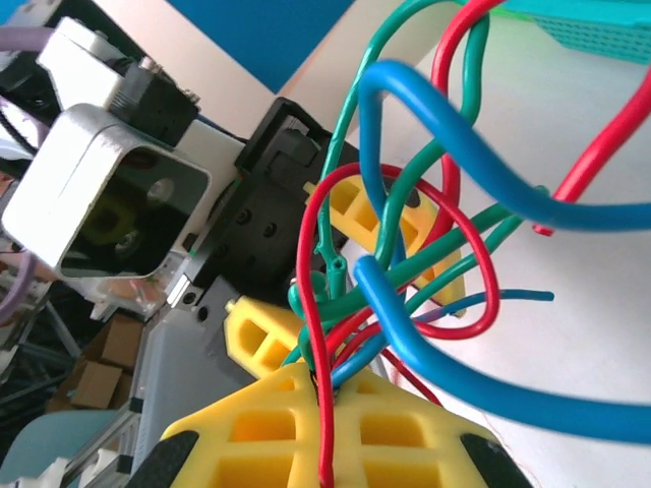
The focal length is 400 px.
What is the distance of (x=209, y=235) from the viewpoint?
0.166 meters

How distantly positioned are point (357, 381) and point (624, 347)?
0.872 feet

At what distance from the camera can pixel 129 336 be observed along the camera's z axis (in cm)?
294.8

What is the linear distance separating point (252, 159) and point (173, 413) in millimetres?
664

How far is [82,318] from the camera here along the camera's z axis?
3427 mm

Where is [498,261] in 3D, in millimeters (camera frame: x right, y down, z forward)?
(159, 16, 362)

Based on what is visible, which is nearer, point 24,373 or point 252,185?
point 252,185

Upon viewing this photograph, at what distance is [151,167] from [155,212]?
19 mm

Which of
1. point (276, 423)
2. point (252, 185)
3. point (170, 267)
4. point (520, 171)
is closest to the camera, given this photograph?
point (276, 423)

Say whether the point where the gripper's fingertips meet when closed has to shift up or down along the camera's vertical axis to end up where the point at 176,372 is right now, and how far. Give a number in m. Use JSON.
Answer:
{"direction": "down", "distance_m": 0.213}

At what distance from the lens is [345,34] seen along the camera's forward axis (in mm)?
652

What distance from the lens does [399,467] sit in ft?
0.194

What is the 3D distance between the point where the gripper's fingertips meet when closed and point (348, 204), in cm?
7.5

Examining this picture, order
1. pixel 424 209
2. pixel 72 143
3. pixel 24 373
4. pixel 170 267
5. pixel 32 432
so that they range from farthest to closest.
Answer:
pixel 24 373 > pixel 32 432 > pixel 170 267 > pixel 424 209 > pixel 72 143

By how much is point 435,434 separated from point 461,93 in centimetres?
53.4

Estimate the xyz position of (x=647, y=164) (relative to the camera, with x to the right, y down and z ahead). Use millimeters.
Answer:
(252, -62, 307)

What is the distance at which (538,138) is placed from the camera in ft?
1.301

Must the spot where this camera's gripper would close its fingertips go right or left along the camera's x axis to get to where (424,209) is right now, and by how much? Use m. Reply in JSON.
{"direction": "right", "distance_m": 0.033}

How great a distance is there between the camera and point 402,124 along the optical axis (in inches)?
23.37

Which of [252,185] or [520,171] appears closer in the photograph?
[252,185]

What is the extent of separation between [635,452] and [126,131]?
30.9cm

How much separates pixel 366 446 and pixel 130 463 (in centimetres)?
81.5

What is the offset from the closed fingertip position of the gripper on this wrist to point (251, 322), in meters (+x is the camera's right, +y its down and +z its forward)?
(-0.028, -0.005, 0.053)

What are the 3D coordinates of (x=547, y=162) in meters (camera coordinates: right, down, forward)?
(0.212, -0.077, 0.375)

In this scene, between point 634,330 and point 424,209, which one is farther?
point 634,330

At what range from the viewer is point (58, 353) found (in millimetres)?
3001

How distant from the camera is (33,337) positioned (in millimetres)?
3166
